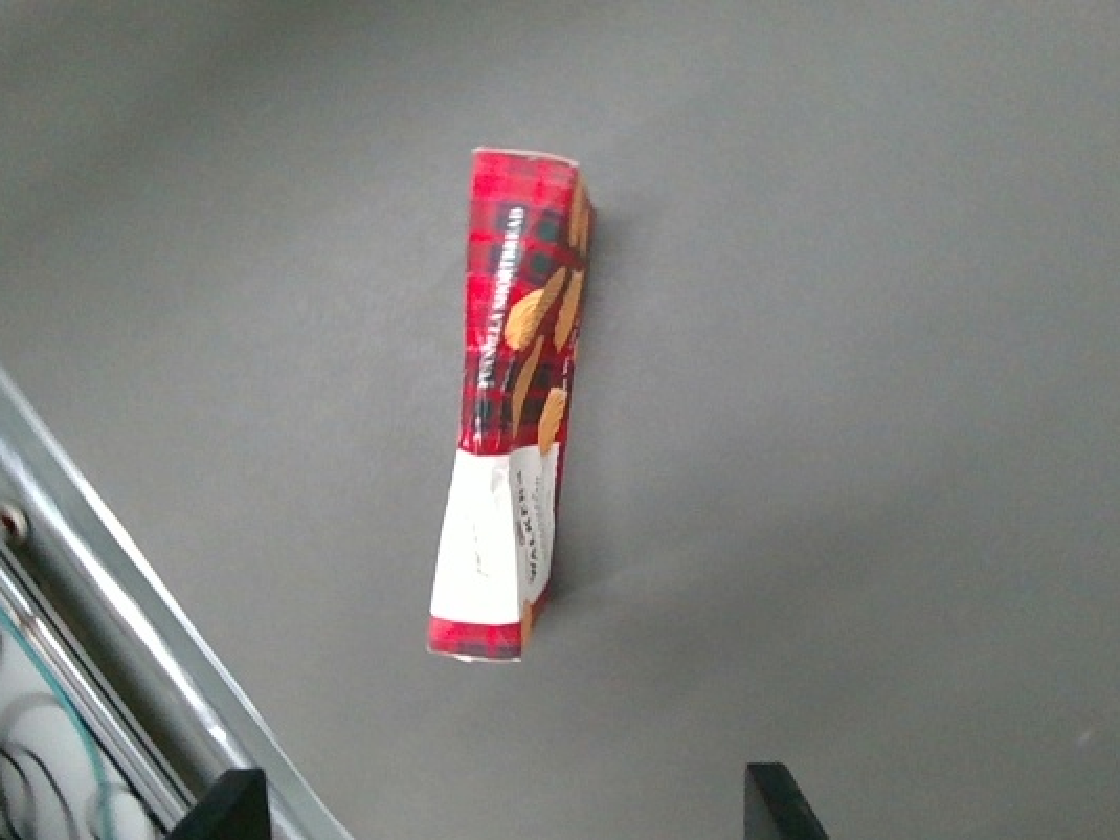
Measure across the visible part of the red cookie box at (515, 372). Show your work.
Actual size ≈ 20.9 cm
Opposite edges: (489, 661), (535, 154)
Apparent size = √((535 − 489)² + (661 − 154)²) = 509 px
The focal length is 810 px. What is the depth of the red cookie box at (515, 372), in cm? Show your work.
Distance from the camera = focal length × actual size / apparent size = 810 × 20.9 / 509 = 33.3 cm
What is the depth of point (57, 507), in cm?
45.9
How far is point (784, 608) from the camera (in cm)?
44.5
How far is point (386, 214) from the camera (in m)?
0.42
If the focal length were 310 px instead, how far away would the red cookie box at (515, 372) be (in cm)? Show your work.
Distance from the camera = focal length × actual size / apparent size = 310 × 20.9 / 509 = 12.7 cm
